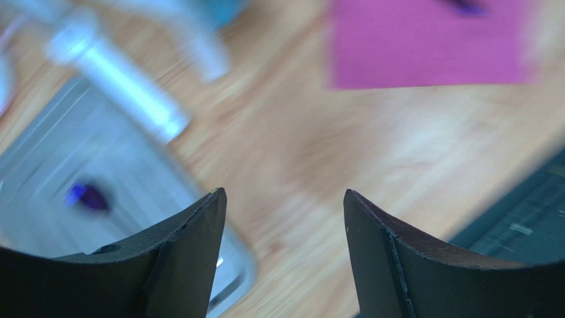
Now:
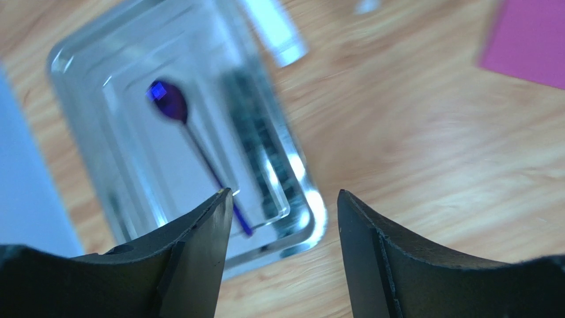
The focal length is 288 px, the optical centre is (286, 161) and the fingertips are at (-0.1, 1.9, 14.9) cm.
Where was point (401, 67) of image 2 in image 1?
[272, 108]
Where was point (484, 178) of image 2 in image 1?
[371, 180]
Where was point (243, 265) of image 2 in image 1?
out of view
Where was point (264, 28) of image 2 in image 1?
[147, 113]
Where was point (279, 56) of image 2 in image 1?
[164, 133]
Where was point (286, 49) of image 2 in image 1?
[170, 124]
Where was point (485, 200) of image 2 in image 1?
[385, 198]
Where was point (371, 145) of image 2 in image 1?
[270, 181]
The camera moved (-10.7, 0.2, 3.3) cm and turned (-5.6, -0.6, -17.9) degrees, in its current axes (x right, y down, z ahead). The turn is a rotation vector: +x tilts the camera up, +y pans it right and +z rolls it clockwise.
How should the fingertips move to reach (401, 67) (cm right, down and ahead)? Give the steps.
Match in image 1: (272, 108)
Lens distortion: small
Corrected for the turn = (272, 108) rotated by (5.6, 0.6, 17.9) degrees = (296, 77)
Disparity in x = 296 − 401 = -105 px
Pixels from centre = 296 − 286 = 10 px
Depth = (focal length × move right − pixels from centre × move ahead) / disparity = (288 × (-10.7) − 10 × 3.3) / (-105) = (-3081.6 − 33) / (-105) = -3114.6 / (-105) = 29.7 cm
Right of the camera ≈ 11.9 cm
Down from the camera ≈ -9.8 cm
From the fingertips = (right, down, depth) − fingertips = (11.9, -9.8, 29.7) − (-0.1, 1.9, 14.9) = (12.0, -11.7, 14.8) cm
Would the fingertips close on that exact spot? no
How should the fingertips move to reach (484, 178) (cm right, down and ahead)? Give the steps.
Match in image 1: (371, 180)
Lens distortion: small
Corrected for the turn = (371, 180) rotated by (5.6, 0.6, 17.9) degrees = (368, 178)
Disparity in x = 368 − 484 = -116 px
Pixels from centre = 368 − 286 = 82 px
Depth = (focal length × move right − pixels from centre × move ahead) / disparity = (288 × (-10.7) − 82 × 3.3) / (-116) = (-3081.6 − 270.6) / (-116) = -3352.2 / (-116) = 28.9 cm
Right of the camera ≈ 20.1 cm
Down from the camera ≈ 1.7 cm
From the fingertips = (right, down, depth) − fingertips = (20.1, 1.7, 28.9) − (-0.1, 1.9, 14.9) = (20.2, -0.2, 14.0) cm
Would the fingertips close on that exact spot? no
